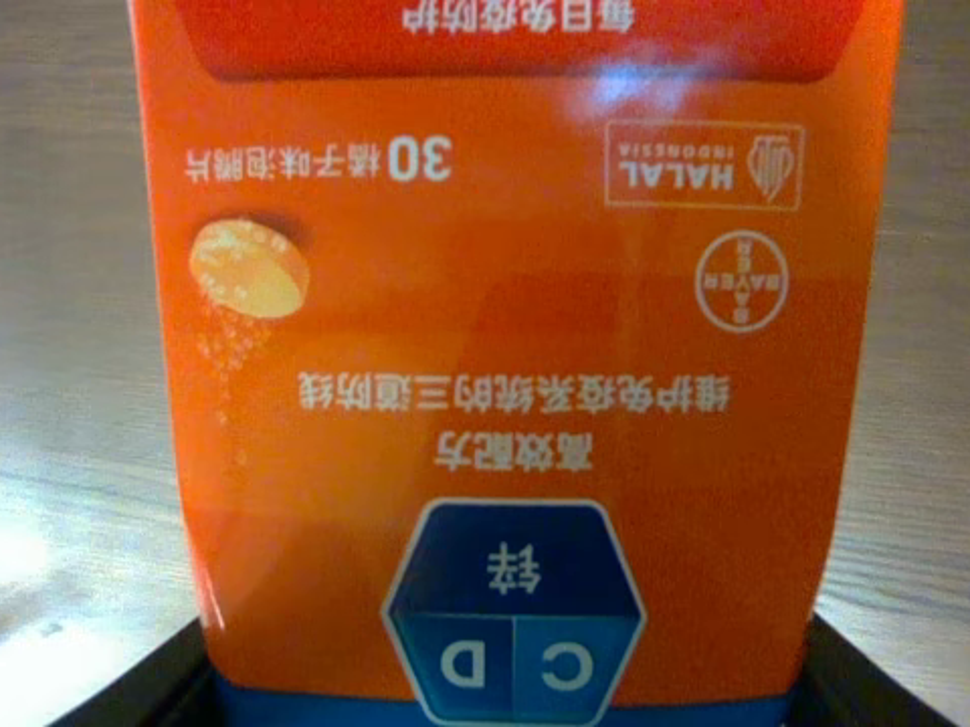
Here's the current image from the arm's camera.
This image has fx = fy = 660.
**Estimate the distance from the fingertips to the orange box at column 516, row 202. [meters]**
0.062 meters

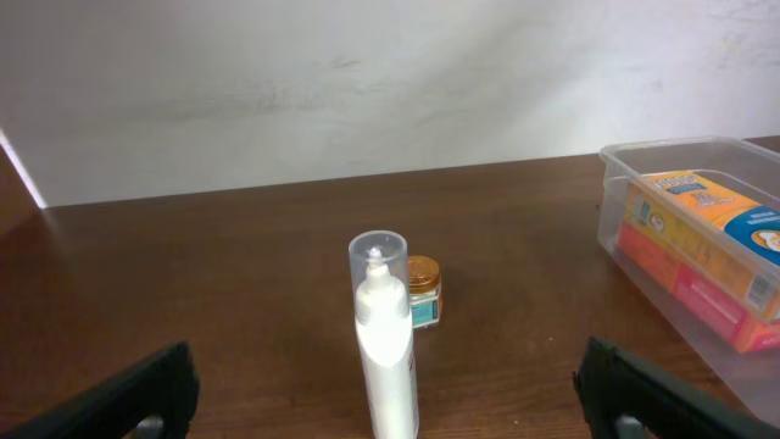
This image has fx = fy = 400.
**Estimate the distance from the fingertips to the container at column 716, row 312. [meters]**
0.287 meters

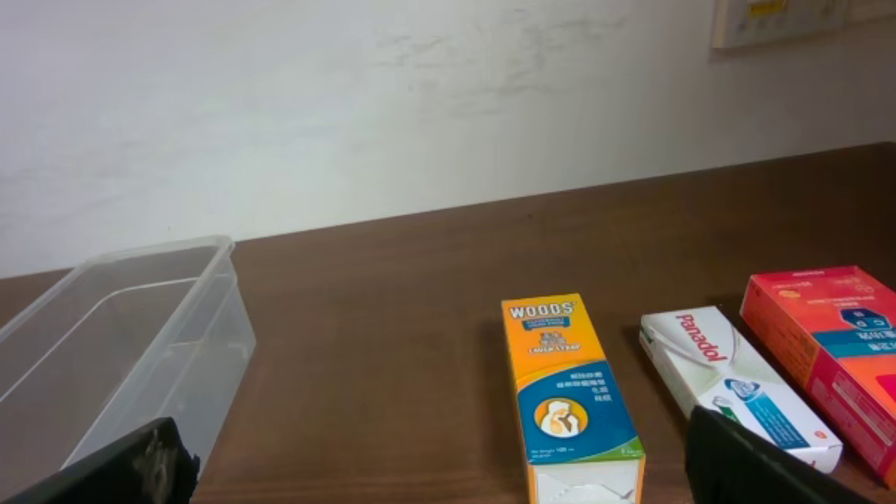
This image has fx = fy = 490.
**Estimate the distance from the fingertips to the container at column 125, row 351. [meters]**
0.420 meters

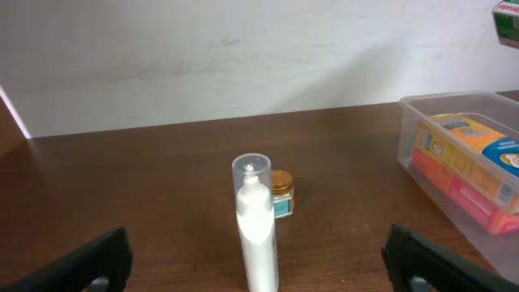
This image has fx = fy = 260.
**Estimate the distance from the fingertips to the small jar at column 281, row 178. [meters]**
0.224 meters

